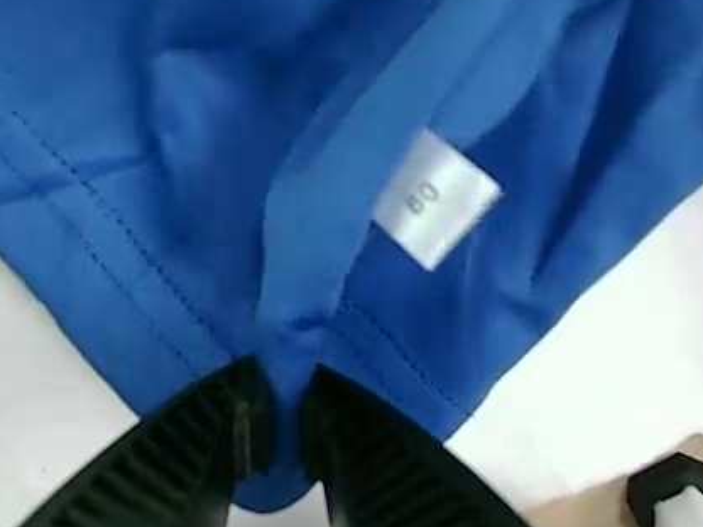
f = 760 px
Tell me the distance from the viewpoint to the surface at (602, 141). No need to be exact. 15 cm, roughly.
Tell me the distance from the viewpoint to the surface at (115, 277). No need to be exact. 16 cm, roughly.
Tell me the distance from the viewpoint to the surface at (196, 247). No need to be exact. 16 cm, roughly.
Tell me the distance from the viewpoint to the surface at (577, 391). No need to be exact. 18 cm, roughly.
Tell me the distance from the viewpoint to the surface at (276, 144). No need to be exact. 16 cm, roughly.
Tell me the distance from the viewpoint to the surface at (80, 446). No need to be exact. 18 cm, roughly.
